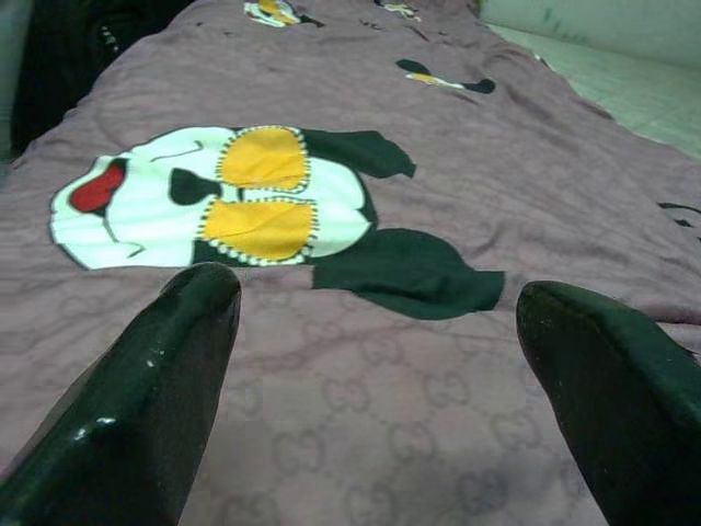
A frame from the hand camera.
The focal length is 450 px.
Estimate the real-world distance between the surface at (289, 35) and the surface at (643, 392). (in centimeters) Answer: My estimate is 70.1 centimeters.
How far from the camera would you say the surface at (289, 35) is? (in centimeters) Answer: It's roughly 65.5 centimeters from the lens.
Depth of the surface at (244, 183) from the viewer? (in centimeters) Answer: The surface at (244, 183) sits about 29.4 centimeters away.
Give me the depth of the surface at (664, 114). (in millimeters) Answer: It's about 803 millimeters away.
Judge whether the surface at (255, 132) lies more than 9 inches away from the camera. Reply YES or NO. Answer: YES
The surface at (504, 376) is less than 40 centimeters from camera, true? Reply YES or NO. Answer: YES
